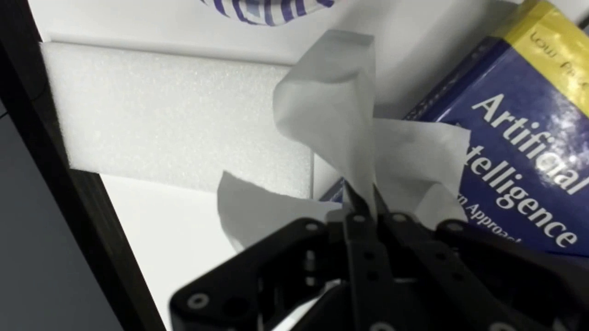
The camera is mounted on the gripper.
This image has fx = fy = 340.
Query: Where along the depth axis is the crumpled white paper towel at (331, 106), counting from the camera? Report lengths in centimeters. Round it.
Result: 16 cm, roughly.
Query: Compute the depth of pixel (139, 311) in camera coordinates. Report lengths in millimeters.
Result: The camera is 1764 mm from pixel (139, 311).
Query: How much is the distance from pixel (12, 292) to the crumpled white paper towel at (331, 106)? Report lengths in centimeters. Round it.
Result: Just about 161 cm.
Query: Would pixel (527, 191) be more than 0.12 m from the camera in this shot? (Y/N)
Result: Y.
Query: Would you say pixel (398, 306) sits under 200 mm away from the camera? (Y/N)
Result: Y.
